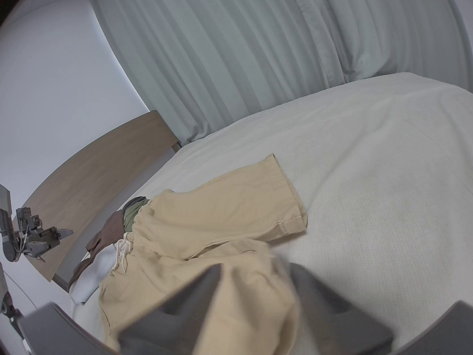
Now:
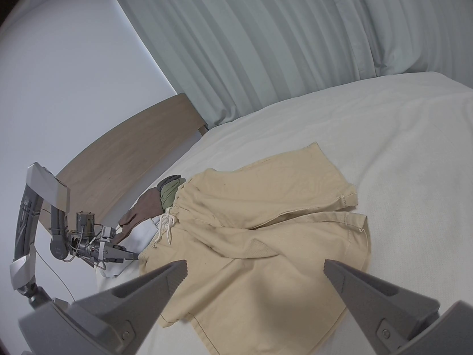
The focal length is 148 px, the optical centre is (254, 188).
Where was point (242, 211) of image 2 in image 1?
[177, 240]
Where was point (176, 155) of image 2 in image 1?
[148, 174]
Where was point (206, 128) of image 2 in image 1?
[179, 145]
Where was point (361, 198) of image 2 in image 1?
[314, 220]
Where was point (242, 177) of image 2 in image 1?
[189, 198]
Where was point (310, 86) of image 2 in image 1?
[280, 98]
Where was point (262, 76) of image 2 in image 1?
[232, 90]
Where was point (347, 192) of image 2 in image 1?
[287, 215]
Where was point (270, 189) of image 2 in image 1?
[214, 212]
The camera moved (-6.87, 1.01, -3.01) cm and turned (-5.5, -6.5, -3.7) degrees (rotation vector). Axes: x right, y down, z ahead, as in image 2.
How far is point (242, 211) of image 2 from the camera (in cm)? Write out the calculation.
In image 1: (177, 240)
Lens distortion: too large to triangulate
Depth ≈ 22.7 cm
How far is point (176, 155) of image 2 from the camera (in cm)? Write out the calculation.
In image 1: (148, 174)
Lens distortion: too large to triangulate
Depth ≈ 113.0 cm
